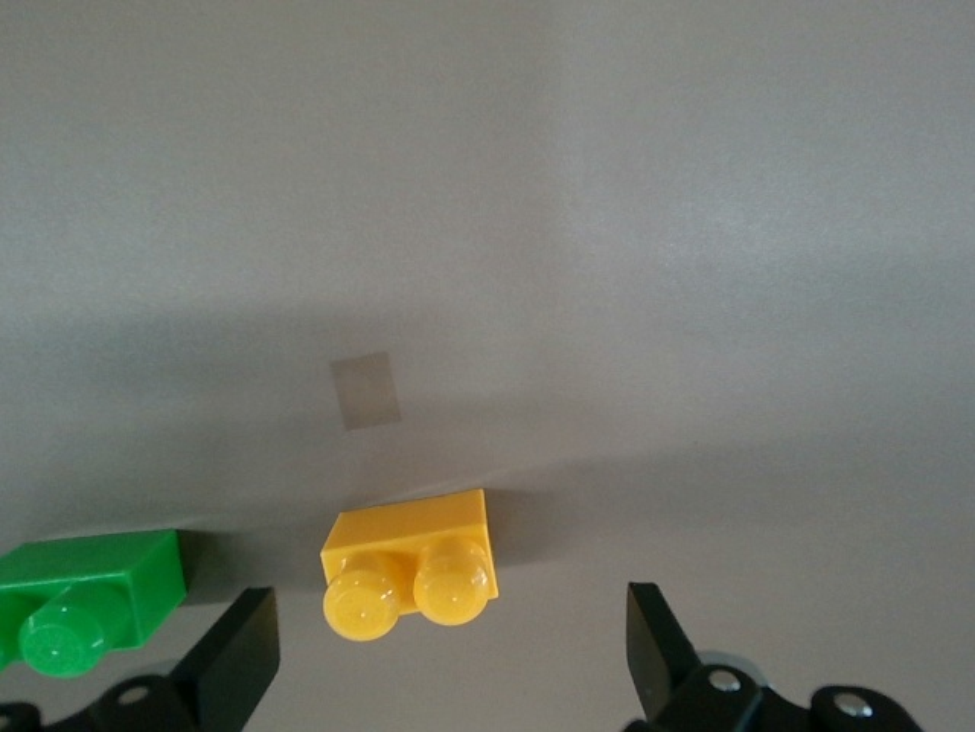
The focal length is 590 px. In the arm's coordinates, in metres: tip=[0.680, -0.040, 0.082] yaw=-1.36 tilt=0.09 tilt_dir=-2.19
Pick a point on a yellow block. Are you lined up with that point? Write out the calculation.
Yellow block: pixel (398, 560)
Where the gripper would land: (455, 482)
Error right in the picture: about -0.022 m
Error up in the picture: about -0.018 m
Picture right, in the arm's axes = (cos(yaw), sin(yaw)) = (cos(-1.36), sin(-1.36)) = (0.209, -0.978)
Picture up, in the arm's axes = (-sin(yaw), cos(yaw)) = (0.978, 0.209)
Move = error right * picture right + error up * picture up = -0.022 * (0.209, -0.978) + (-0.018) * (0.978, 0.209) = (-0.022, 0.018) m
Target = tip + move = (0.680, -0.040) + (-0.022, 0.018) = (0.658, -0.022) m
Length of the move = sqrt((-0.022)^2 + 0.018^2) = 0.028 m
Lined up (within 0.02 m)? 0.028 >= 0.02, so no
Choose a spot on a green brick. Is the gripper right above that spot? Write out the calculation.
Green brick: pixel (83, 598)
Where the gripper would land: (455, 482)
Error right in the picture: about -0.135 m
Error up in the picture: about -0.023 m
Picture right, in the arm's axes = (cos(yaw), sin(yaw)) = (cos(-1.36), sin(-1.36)) = (0.209, -0.978)
Picture up, in the arm's axes = (-sin(yaw), cos(yaw)) = (0.978, 0.209)
Move = error right * picture right + error up * picture up = -0.135 * (0.209, -0.978) + (-0.023) * (0.978, 0.209) = (-0.051, 0.127) m
Target = tip + move = (0.680, -0.040) + (-0.051, 0.127) = (0.629, 0.087) m
Length of the move = sqrt((-0.051)^2 + 0.127^2) = 0.137 m
Lined up (within 0.02 m)? 0.137 >= 0.02, so no
